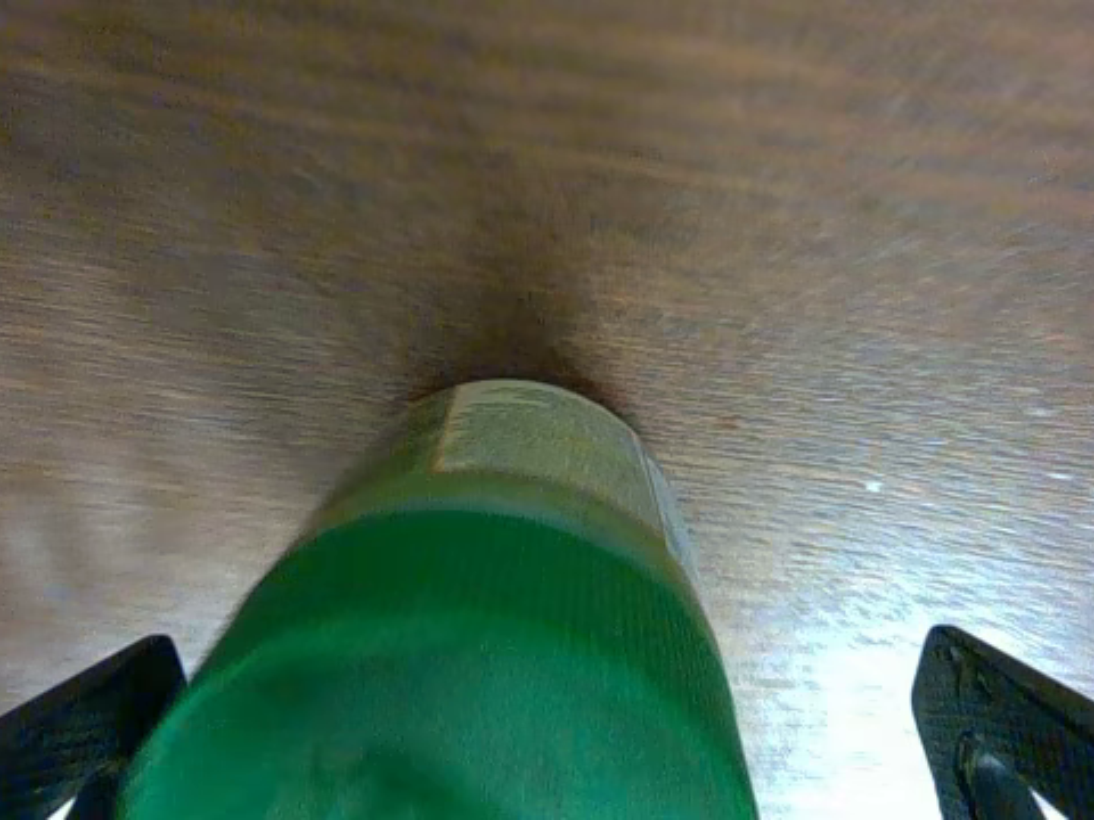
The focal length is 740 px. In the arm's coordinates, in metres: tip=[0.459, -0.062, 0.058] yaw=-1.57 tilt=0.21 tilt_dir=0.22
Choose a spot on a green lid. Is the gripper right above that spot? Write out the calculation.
Green lid: at (459, 670)
Going straight down, the gripper lands at: (567, 492)
Offset right in the picture ≈ -0.007 m
Offset up in the picture ≈ 0.017 m (measured in the arm's xy plane; from this camera angle, the point appears below the landing spot)
Picture right, in the arm's axes = (cos(yaw), sin(yaw)) = (cos(-1.57), sin(-1.57)) = (0.001, -1.000)
Picture up, in the arm's axes = (-sin(yaw), cos(yaw)) = (1.000, 0.001)
Move = offset right × picture right + offset up × picture up = -0.007 × (0.001, -1.000) + 0.017 × (1.000, 0.001) = (0.017, 0.007) m
Goal = tip + move = (0.459, -0.062) + (0.017, 0.007) = (0.476, -0.055) m
Length of the move = √(0.017² + 0.007²) = 0.018 m
Lined up (within 0.02 m)? 0.018 < 0.02, so yes
